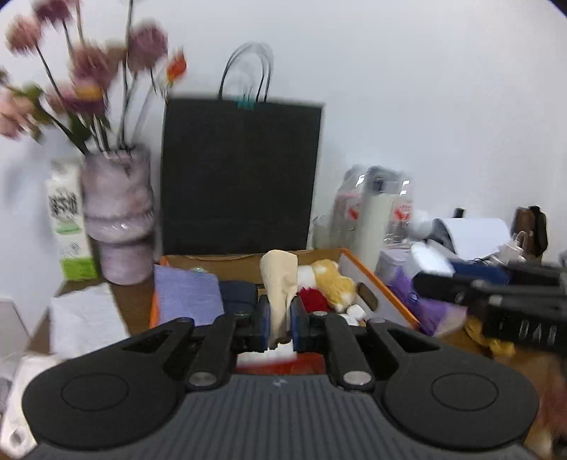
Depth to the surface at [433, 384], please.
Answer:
approx. 5.1 centimetres
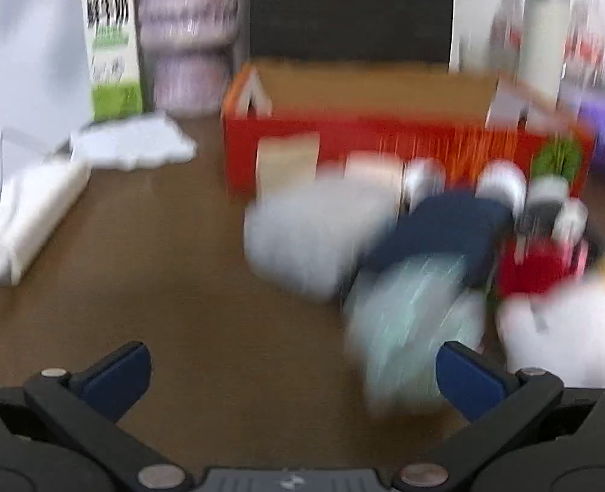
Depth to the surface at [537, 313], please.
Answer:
approx. 17.5 centimetres
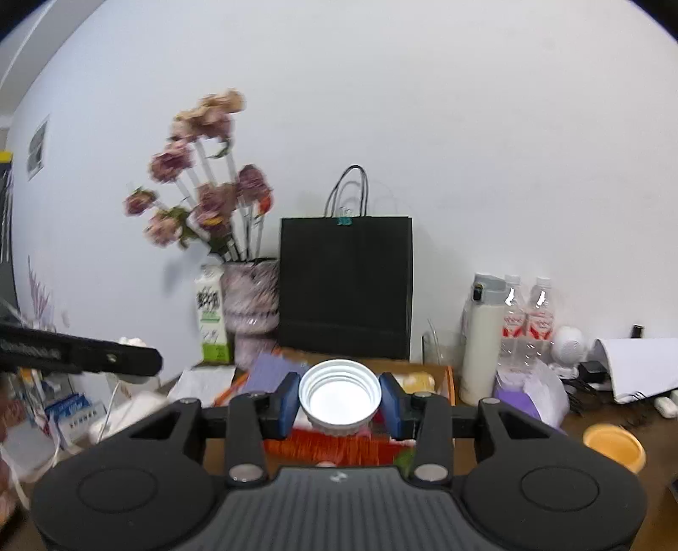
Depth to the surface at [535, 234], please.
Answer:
approx. 53.0 centimetres
